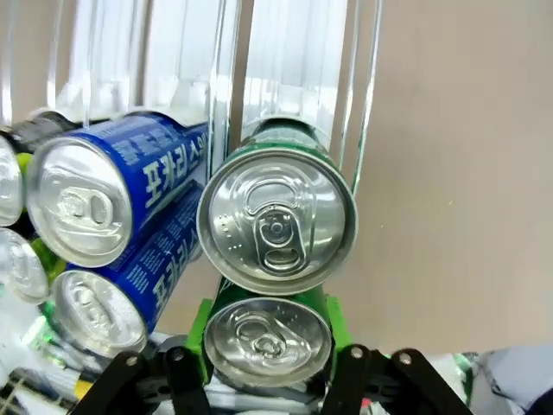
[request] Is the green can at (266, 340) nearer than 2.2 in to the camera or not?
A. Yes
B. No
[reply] B
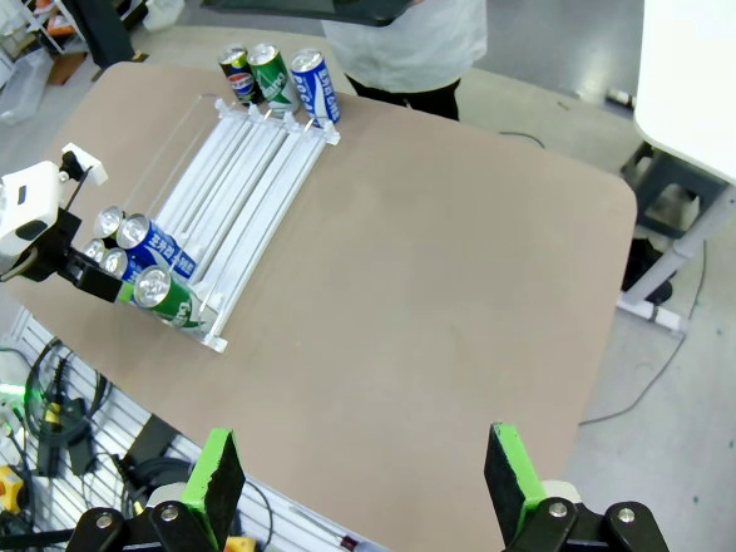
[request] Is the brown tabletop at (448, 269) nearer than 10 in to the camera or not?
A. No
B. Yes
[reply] A
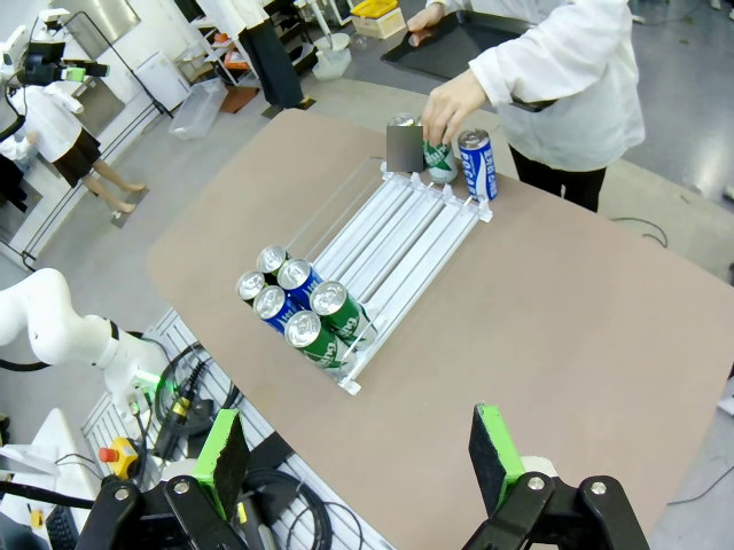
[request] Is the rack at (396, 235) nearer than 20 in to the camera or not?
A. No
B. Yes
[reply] A
